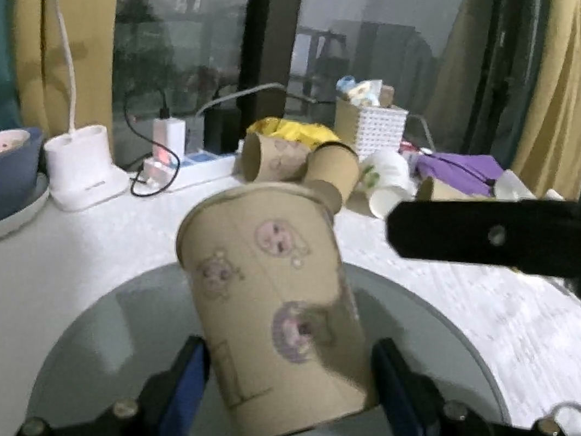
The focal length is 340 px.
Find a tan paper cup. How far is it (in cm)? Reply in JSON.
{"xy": [274, 306], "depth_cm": 10.2}
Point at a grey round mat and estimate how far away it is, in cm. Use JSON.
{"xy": [427, 323], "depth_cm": 25.6}
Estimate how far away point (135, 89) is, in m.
0.47
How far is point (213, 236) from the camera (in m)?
0.12
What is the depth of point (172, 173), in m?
0.40
